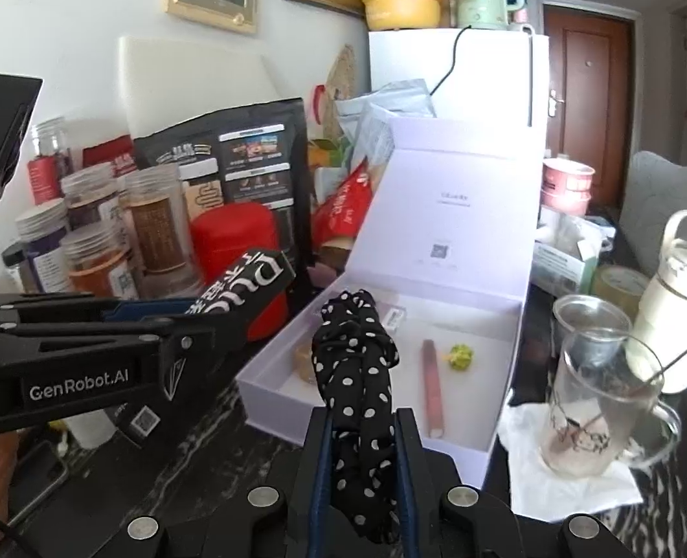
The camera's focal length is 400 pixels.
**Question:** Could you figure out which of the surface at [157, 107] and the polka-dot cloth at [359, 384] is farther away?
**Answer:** surface at [157, 107]

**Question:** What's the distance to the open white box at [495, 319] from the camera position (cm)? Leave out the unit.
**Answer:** 43.0

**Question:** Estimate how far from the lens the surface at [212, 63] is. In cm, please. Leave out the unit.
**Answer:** 60.0

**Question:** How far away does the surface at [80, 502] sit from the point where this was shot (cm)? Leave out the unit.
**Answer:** 26.4

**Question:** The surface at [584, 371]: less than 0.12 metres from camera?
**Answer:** Nope.

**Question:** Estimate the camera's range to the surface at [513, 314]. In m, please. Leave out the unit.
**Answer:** 0.417

